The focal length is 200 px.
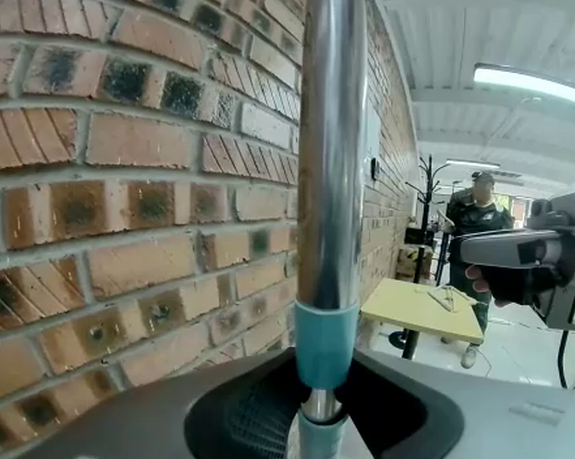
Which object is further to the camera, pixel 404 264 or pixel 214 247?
pixel 404 264

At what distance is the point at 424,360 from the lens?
1288 millimetres

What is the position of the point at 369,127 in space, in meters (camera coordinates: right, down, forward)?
(0.314, -0.419, 0.712)

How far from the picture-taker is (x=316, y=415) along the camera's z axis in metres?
0.076

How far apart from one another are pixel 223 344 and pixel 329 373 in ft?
0.857

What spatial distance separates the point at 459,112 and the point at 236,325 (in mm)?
3667

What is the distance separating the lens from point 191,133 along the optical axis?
0.215 m

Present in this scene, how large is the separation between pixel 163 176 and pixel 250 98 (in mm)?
173

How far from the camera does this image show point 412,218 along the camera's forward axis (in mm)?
2778

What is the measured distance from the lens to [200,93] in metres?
0.213

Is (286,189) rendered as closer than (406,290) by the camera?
Yes

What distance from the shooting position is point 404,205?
1959 mm

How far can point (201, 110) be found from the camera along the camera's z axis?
219 millimetres

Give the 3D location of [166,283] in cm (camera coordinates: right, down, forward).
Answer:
(-13.9, 5.8, 20.5)

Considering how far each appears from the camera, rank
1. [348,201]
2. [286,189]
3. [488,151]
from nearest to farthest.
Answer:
[348,201]
[286,189]
[488,151]

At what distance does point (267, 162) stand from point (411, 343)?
4.383 feet

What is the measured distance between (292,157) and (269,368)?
13.94 inches

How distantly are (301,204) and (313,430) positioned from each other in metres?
0.121

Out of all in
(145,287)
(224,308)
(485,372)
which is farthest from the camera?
(485,372)

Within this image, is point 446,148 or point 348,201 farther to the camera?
point 446,148

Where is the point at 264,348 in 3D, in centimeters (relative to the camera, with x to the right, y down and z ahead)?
(-5.2, 23.0, 34.3)

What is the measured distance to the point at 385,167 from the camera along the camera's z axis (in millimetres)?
999

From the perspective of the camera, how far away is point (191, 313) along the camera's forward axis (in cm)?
22.9
